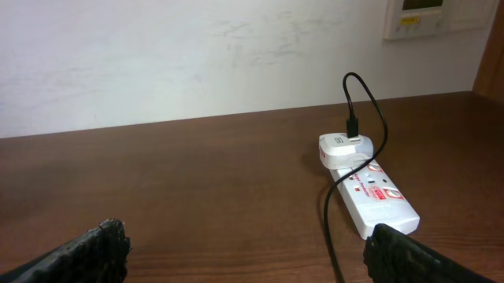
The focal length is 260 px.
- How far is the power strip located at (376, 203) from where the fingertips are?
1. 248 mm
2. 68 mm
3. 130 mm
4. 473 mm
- 1
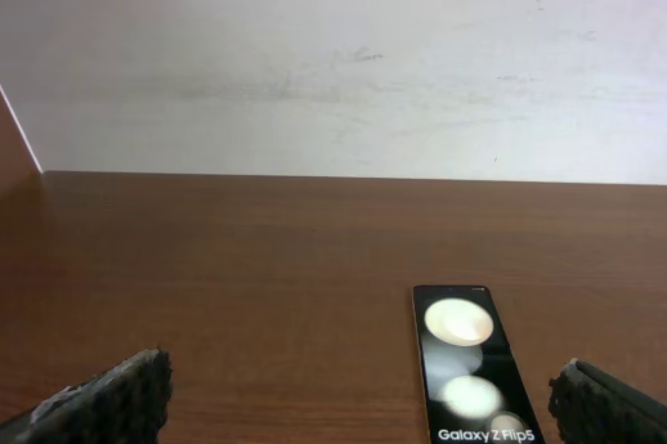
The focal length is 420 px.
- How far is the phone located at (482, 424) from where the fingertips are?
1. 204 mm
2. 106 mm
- 1
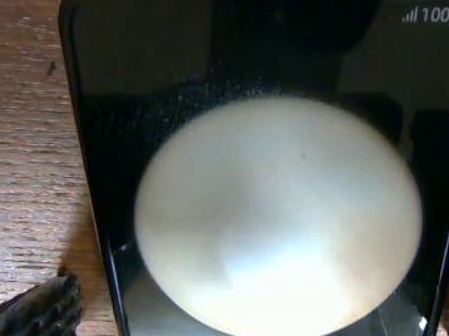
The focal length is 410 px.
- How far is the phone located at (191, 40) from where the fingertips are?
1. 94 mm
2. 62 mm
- 2
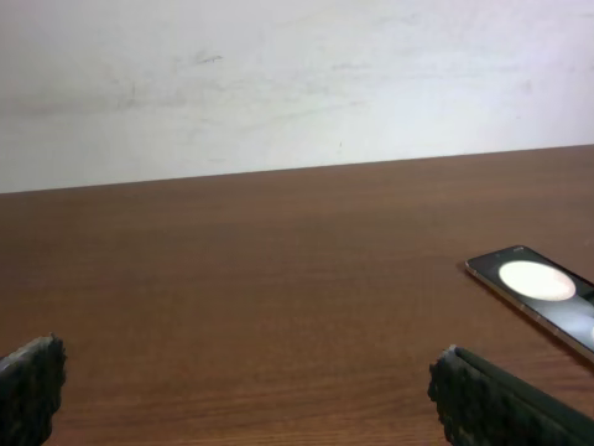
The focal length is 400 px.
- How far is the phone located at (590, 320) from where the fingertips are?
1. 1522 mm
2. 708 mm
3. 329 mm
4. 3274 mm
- 3
